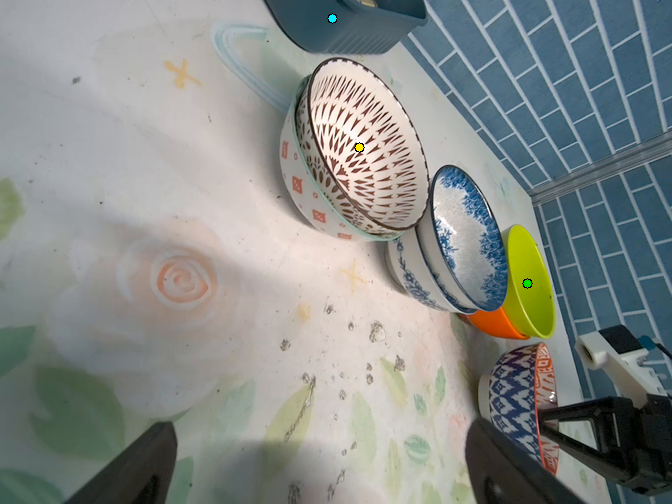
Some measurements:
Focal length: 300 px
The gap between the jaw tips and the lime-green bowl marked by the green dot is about 34.9 centimetres.
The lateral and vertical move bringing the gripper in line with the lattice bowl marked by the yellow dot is 3.4 centimetres to the right and 4.7 centimetres up.
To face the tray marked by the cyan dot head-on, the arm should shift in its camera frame up.
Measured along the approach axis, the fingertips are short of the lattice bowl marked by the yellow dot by 20.3 centimetres.
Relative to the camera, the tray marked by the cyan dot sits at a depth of 27.4 centimetres.
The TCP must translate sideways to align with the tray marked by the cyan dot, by 1.2 centimetres to the right.
